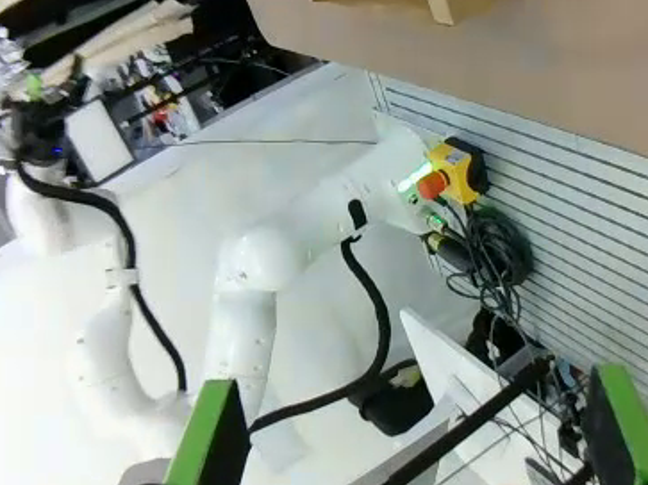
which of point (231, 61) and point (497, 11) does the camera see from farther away Point (231, 61).
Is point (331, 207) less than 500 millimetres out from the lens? No.
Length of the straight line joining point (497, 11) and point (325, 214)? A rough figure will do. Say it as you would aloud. Five hundred fifty-six millimetres.
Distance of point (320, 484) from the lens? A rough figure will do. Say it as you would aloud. Two thousand seven hundred twelve millimetres.
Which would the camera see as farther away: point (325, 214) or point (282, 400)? Point (282, 400).
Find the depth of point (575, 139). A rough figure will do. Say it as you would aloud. Seven hundred forty millimetres.
